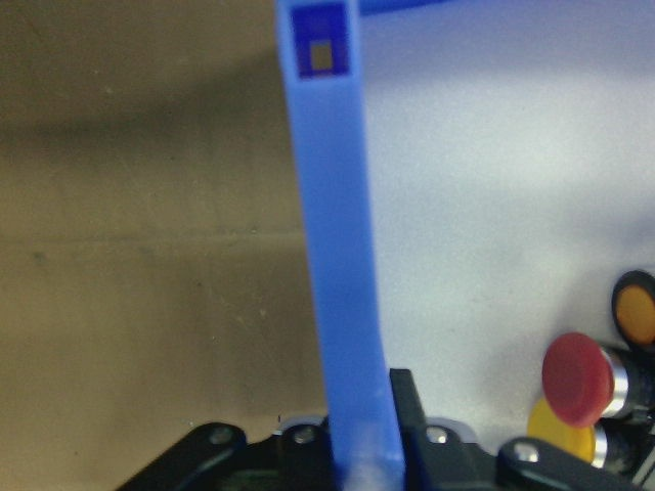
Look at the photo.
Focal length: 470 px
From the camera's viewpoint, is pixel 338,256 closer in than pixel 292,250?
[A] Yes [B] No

[A]

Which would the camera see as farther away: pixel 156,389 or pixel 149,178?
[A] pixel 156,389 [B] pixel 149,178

[A]

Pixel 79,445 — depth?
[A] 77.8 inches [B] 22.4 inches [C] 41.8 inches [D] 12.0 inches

[D]

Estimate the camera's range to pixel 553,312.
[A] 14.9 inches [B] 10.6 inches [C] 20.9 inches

[B]

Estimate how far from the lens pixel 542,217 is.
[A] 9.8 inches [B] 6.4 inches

[A]

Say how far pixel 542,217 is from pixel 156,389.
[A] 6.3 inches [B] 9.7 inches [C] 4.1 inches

[B]

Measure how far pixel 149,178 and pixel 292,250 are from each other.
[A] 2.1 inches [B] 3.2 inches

[B]

